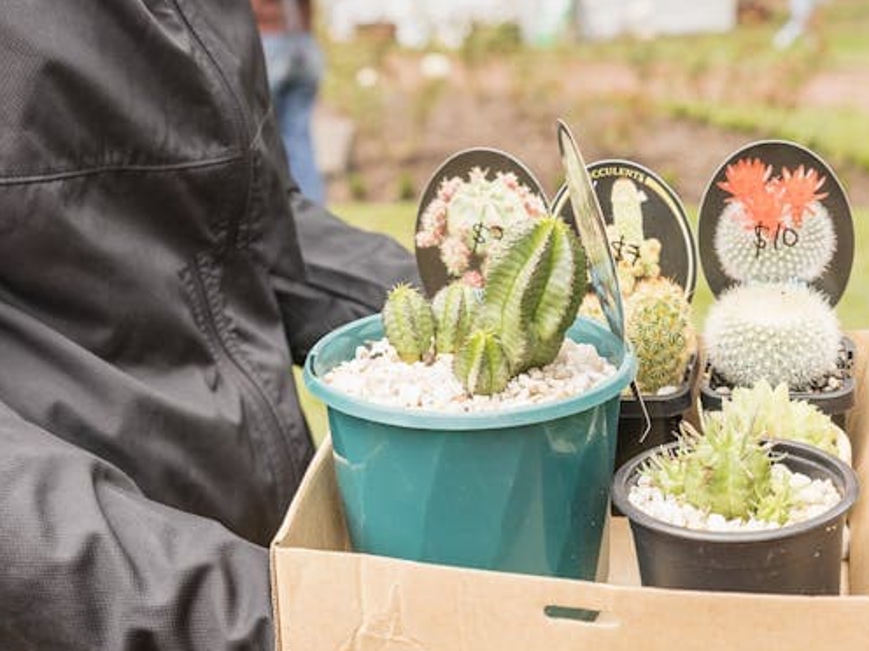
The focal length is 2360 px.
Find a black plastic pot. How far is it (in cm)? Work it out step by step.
Position in the image: (745, 550)
Endpoints: (635, 546), (843, 532)
Size in pixels = √((843 − 635)² + (546 − 532)²) = 208 px
True size ≈ 9.5 cm
Depth = focal length × true size ÷ size in pixels = 2360 × 9.5 ÷ 208 = 107.8 cm
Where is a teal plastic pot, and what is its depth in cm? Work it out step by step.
Position in the image: (475, 471)
Endpoints: (335, 450), (608, 485)
Size in pixels = √((608 − 335)² + (485 − 450)²) = 275 px
True size ≈ 12.8 cm
Depth = focal length × true size ÷ size in pixels = 2360 × 12.8 ÷ 275 = 109.8 cm
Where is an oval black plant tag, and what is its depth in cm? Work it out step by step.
Position in the image: (777, 221)
Endpoints: (705, 193), (855, 252)
Size in pixels = √((855 − 705)² + (252 − 193)²) = 161 px
True size ≈ 9.0 cm
Depth = focal length × true size ÷ size in pixels = 2360 × 9.0 ÷ 161 = 131.9 cm
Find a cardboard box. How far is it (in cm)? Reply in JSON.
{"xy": [635, 625], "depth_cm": 100.6}
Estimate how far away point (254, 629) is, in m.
1.06
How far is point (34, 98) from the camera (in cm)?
109.3
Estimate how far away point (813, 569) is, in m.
1.08
